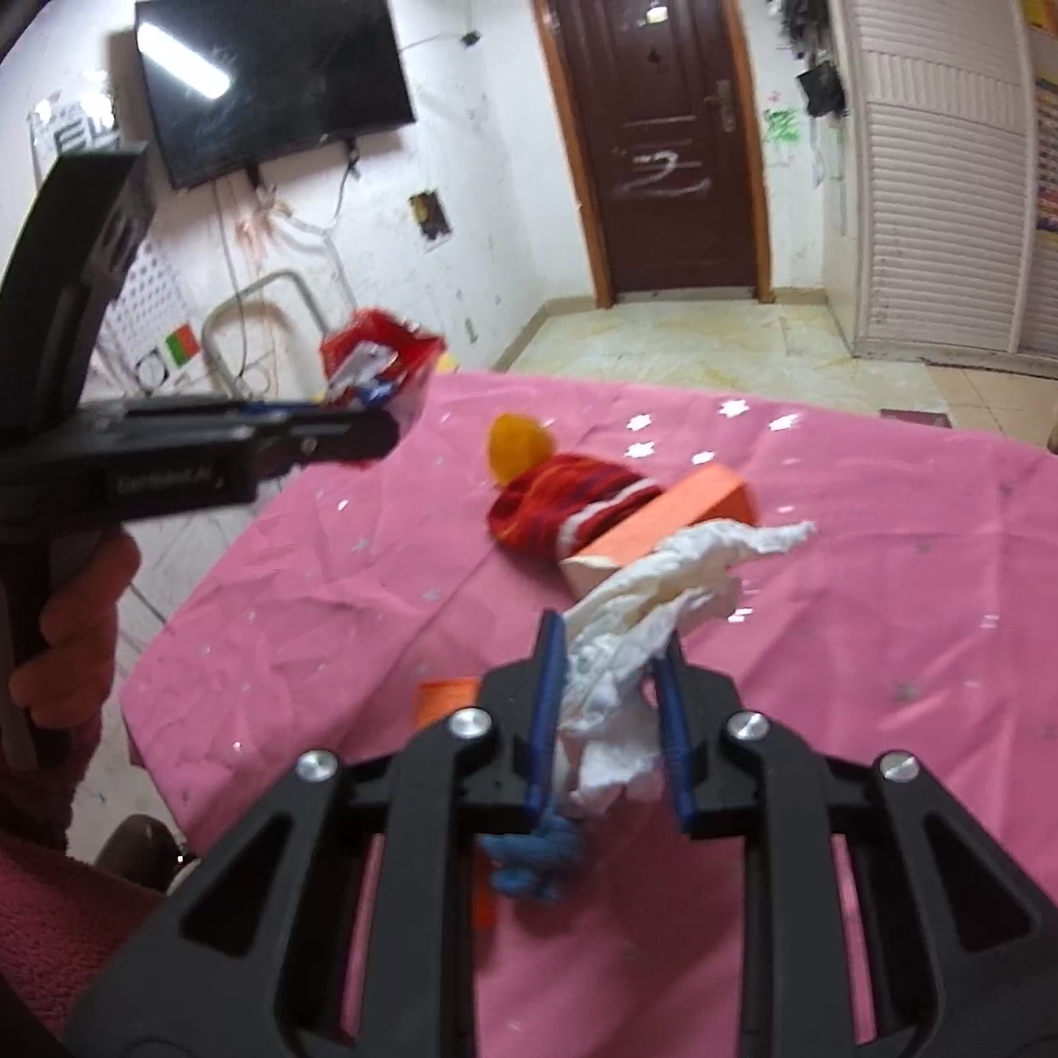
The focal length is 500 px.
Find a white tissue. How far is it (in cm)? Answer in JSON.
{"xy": [662, 603], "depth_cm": 12.0}
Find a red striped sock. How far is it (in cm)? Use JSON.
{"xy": [573, 509], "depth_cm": 23.4}
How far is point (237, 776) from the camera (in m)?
0.168
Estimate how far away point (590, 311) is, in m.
2.462
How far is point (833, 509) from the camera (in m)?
0.235
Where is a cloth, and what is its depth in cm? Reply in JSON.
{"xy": [923, 570], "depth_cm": 19.7}
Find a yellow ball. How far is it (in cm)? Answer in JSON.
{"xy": [520, 440], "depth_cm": 27.2}
